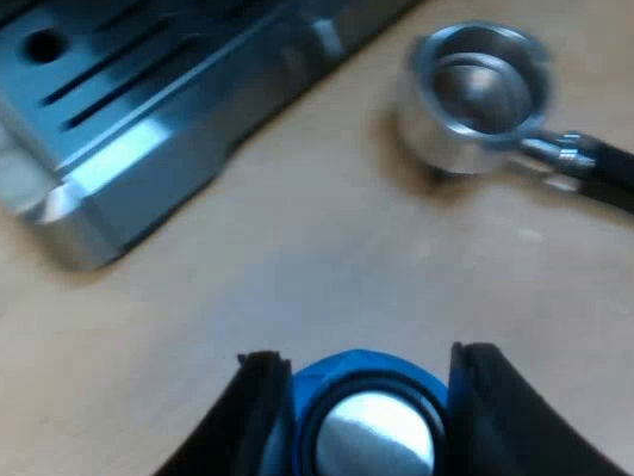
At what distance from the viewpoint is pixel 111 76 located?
310 mm

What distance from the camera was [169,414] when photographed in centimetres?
30.8

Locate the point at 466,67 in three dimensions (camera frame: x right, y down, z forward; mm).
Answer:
(67, -77, 323)

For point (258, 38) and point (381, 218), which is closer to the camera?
point (258, 38)

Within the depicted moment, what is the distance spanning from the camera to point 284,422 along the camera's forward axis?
0.10m

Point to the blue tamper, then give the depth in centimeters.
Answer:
(374, 442), 10.7 centimeters

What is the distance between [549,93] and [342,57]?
0.12m

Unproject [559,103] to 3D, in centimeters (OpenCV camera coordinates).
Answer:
(12.6, -7.0, 37.4)

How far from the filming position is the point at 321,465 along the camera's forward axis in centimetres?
10.6

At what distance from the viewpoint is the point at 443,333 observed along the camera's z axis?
0.32 m

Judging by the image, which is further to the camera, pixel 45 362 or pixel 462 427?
pixel 45 362

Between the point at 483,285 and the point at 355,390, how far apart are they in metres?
0.23

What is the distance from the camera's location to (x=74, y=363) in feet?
1.04

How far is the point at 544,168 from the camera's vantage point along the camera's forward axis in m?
0.33

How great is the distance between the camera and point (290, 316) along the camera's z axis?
12.81 inches

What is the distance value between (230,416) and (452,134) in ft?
0.71

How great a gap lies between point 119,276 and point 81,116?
74 mm
